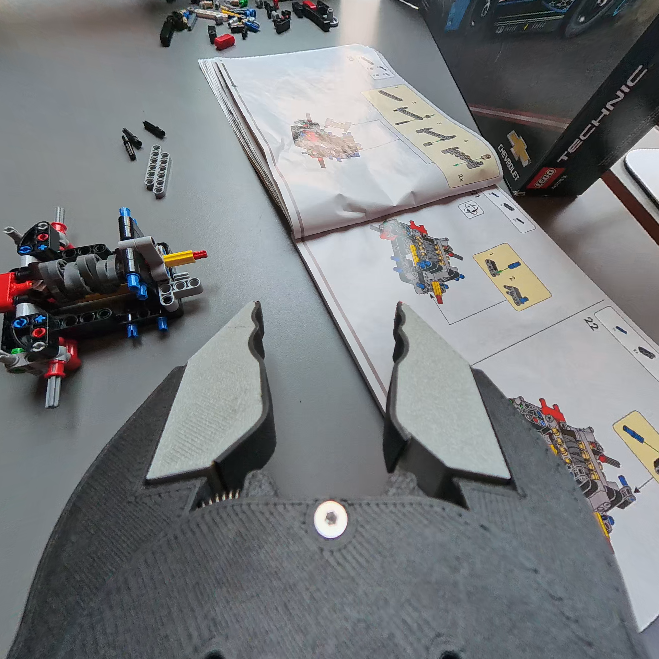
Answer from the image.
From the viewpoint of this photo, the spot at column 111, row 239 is 19.3 centimetres away.
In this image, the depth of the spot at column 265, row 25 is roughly 34.0 centimetres.
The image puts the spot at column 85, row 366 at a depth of 15.6 centimetres.
